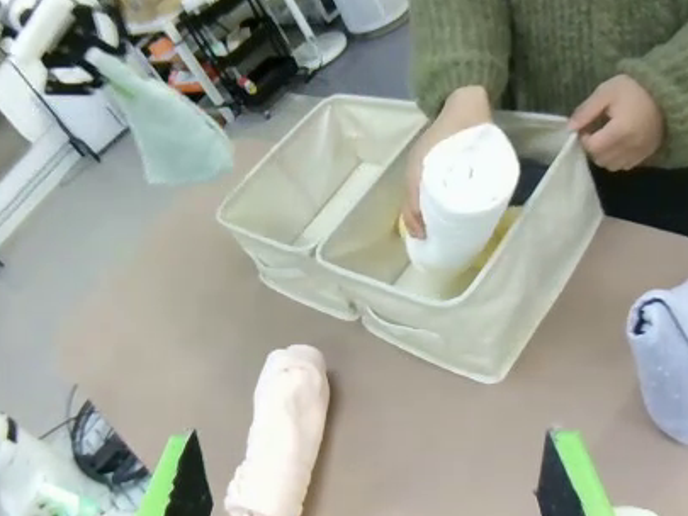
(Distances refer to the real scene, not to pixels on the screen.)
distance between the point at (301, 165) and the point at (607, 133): 20 inches
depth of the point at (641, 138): 21 inches
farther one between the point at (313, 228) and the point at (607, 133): the point at (313, 228)
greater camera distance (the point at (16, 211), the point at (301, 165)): the point at (16, 211)
